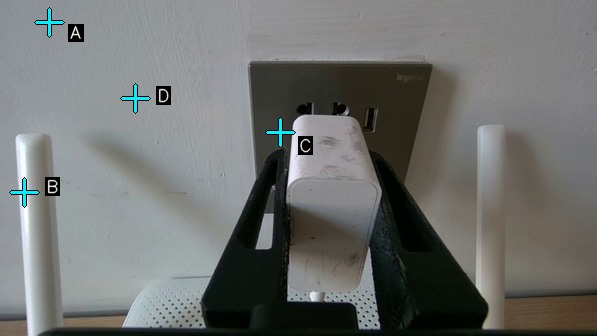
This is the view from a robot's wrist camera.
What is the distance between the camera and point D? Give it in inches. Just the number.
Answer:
6.1
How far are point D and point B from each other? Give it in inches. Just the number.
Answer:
2.7
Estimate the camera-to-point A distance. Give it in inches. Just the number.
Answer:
5.4
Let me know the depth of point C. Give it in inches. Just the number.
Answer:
6.3
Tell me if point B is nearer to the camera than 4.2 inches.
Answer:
no
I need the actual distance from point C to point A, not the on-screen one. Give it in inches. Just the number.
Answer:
4.5
